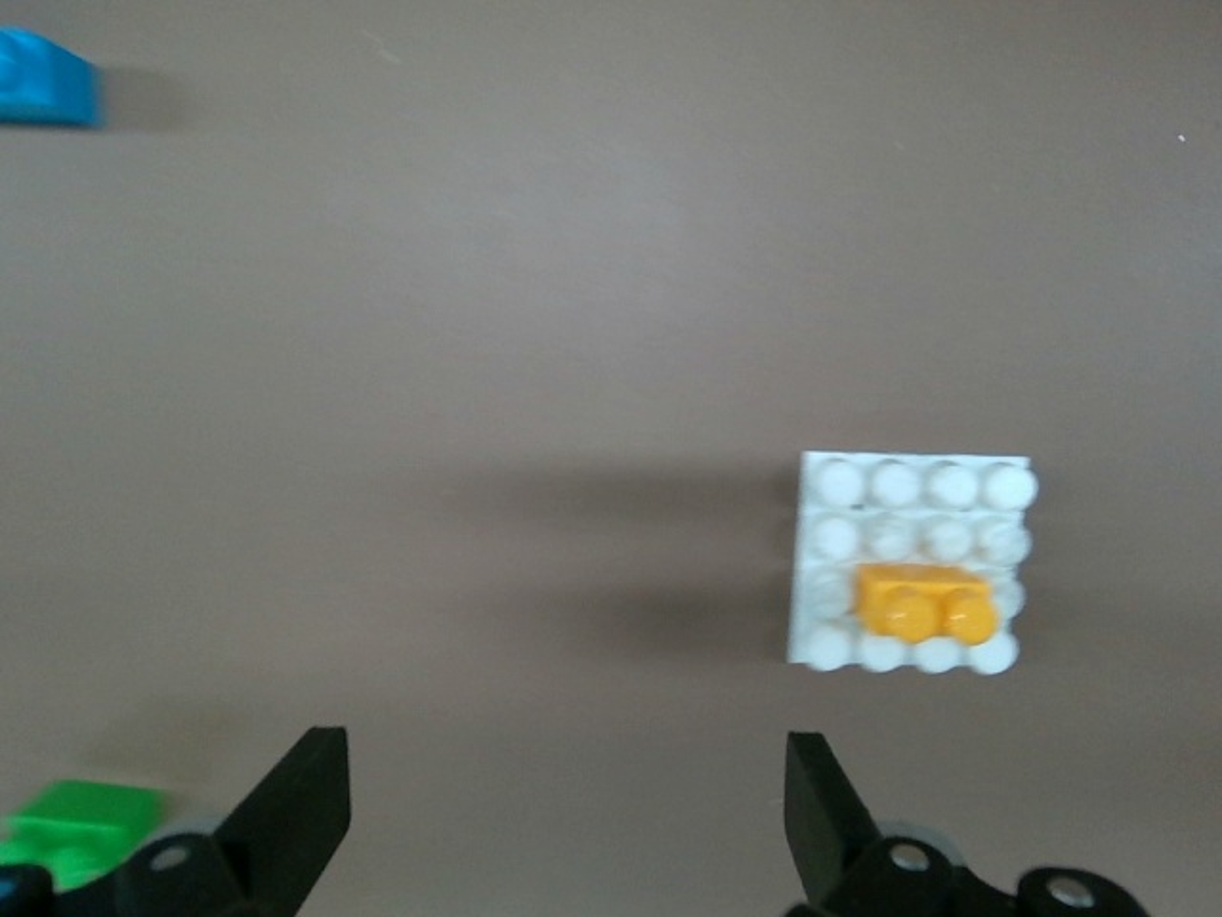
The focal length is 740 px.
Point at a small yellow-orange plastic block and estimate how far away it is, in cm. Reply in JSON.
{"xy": [913, 602], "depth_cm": 38.7}
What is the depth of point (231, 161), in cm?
40.1
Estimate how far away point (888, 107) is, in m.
0.393
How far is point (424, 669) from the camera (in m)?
0.448
